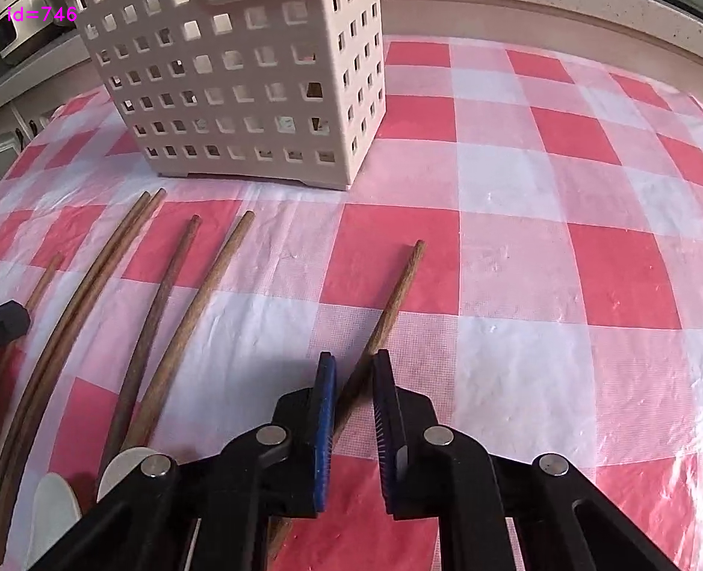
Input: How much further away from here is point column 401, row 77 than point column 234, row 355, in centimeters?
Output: 11.4
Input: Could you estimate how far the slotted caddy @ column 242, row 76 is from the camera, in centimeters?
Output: 13.9
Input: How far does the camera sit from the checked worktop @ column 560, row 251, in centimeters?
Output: 15.3
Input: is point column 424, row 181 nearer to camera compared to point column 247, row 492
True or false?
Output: false
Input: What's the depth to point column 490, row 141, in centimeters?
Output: 20.2
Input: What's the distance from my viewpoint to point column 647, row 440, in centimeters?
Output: 10.0
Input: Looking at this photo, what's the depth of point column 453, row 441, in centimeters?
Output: 7.8
